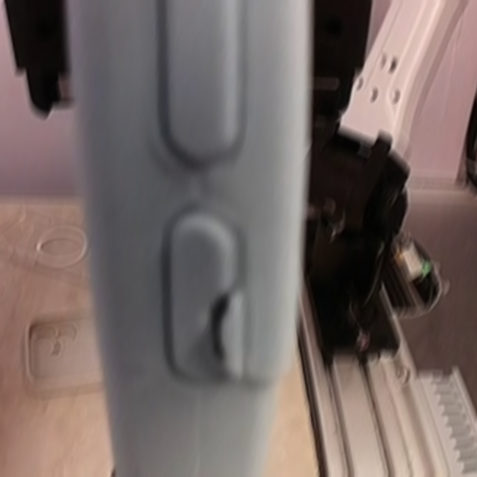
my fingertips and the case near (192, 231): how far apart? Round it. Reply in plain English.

The fingertips are 3 inches from the case near (192, 231).

